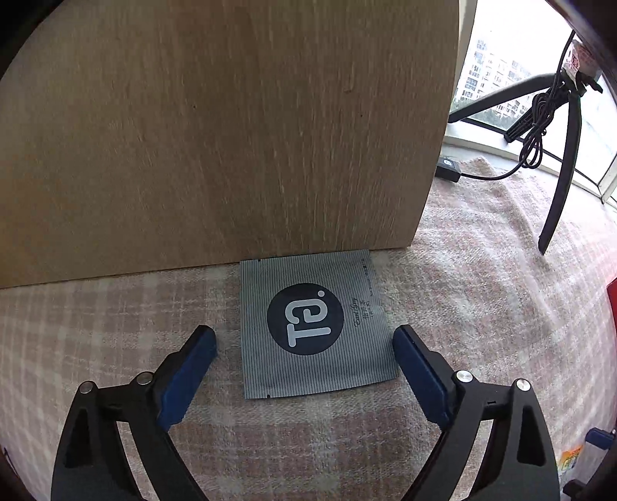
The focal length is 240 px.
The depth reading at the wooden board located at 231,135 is 8.0 cm.
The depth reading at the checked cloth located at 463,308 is 12.1 cm.
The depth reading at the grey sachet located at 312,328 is 11.3 cm.
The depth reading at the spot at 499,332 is 11.2 cm.
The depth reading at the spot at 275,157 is 9.0 cm.
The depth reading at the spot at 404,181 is 10.5 cm.
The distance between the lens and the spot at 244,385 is 10.2 cm.
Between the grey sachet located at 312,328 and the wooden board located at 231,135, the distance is 9.4 cm.
